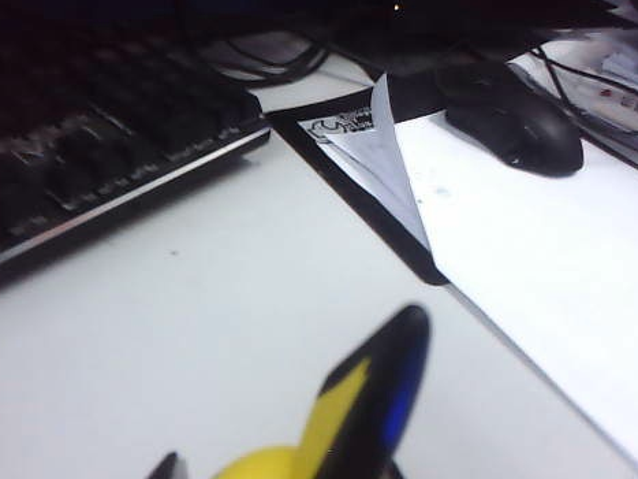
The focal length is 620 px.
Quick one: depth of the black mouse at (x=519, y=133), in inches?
around 17.2 in
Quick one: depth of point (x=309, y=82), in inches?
around 20.0 in
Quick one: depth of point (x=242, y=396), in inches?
around 10.1 in
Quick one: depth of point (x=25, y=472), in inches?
around 8.7 in
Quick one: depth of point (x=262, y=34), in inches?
around 22.1 in
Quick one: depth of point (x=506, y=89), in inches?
around 18.2 in
